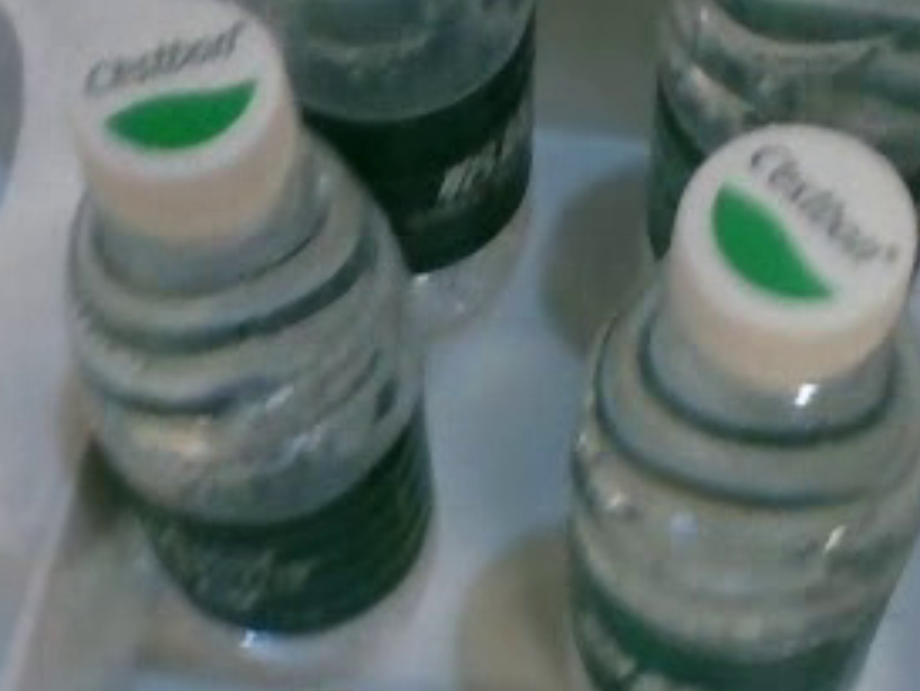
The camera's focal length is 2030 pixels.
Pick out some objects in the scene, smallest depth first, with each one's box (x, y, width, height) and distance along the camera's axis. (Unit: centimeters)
green object: [714, 185, 118, 118]; 27.2 cm
green object: [108, 78, 148, 74]; 28.7 cm
clear plastic water bottle: [71, 0, 360, 644]; 32.5 cm
green object: [128, 415, 307, 219]; 38.9 cm
green object: [303, 24, 233, 249]; 42.0 cm

